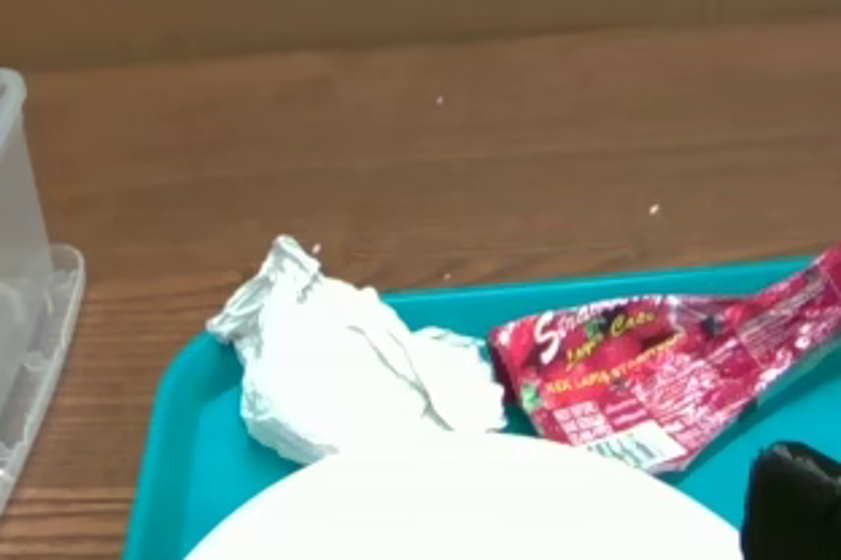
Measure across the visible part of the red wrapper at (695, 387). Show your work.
Actual span: about 5.1 cm
Edges: (674, 296), (708, 443)
Apparent span = sqrt((708 - 674)^2 + (443 - 296)^2) = 151 px
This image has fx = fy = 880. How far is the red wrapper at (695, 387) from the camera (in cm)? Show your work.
Depth = focal length * actual span / apparent span = 880 * 5.1 / 151 = 29.7 cm
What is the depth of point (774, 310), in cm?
30.5
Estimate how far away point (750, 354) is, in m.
0.30
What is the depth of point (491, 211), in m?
0.43
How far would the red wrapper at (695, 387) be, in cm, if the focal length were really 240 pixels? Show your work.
Depth = focal length * actual span / apparent span = 240 * 5.1 / 151 = 8.1 cm
